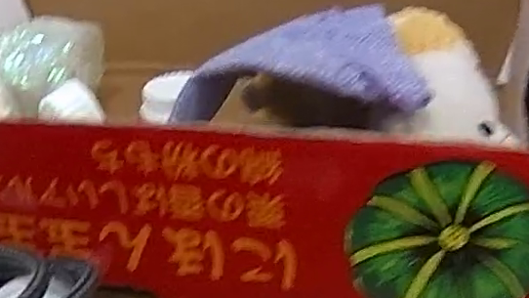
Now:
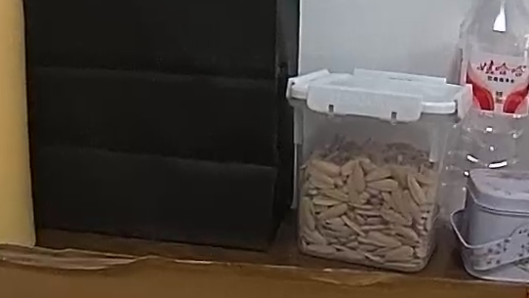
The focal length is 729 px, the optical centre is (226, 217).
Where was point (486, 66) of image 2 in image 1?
out of view
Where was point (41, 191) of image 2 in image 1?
out of view
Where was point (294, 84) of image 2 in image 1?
out of view
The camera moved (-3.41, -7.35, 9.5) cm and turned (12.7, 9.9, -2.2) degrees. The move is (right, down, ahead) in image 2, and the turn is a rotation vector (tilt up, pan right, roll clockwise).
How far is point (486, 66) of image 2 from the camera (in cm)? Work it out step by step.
Match in image 1: out of view, so can't triangulate
Estimated depth ≈ 53.3 cm
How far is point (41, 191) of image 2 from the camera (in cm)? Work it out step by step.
Match in image 1: out of view, so can't triangulate
Estimated depth ≈ 57.2 cm
